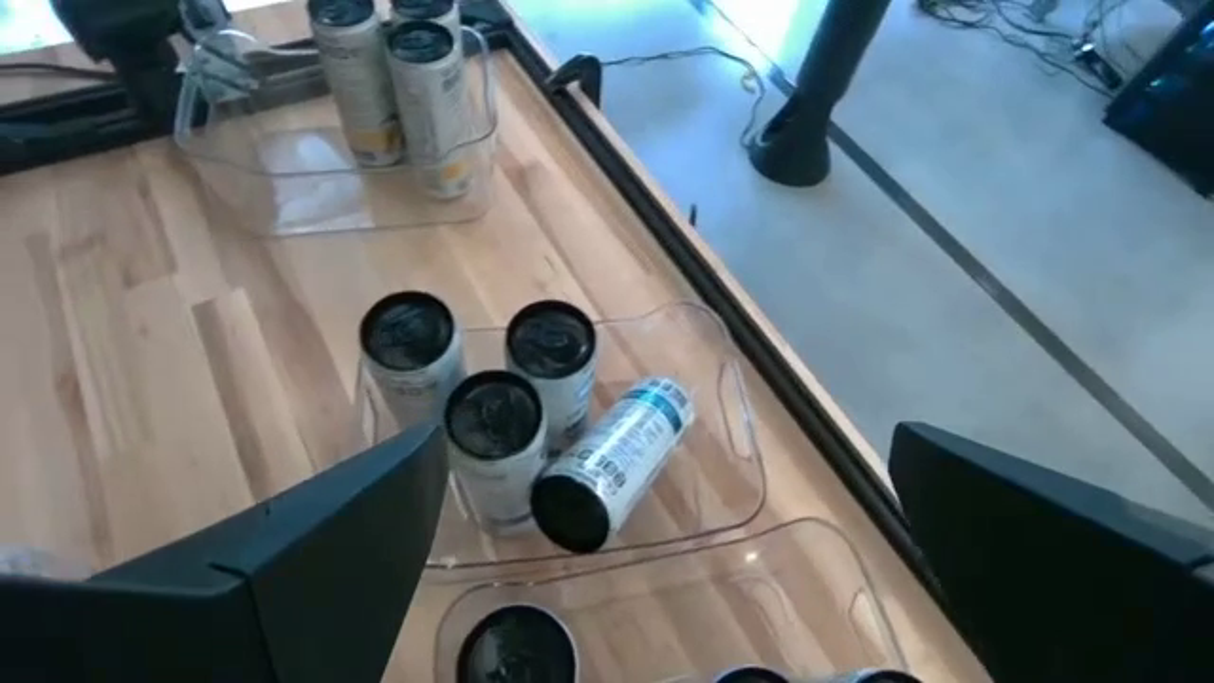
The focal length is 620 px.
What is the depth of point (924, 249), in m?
1.82
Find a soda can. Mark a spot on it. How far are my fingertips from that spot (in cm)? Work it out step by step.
Where the fingertips would meet: pixel (677, 445), depth ≈ 10.9 cm
Soda can: pixel (423, 55), depth ≈ 48.4 cm
Forward = object depth - fingertip depth = 48.4 - 10.9 = 37.5 cm
Right of the fingertips ≈ -16.4 cm
Down from the fingertips ≈ -24.4 cm
Straight-line distance = √(forward² + right² + down²) = √(37.5² + (-16.4)² + (-24.4)²) = 47.7 cm
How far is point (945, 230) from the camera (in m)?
1.87
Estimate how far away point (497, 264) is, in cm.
58.1
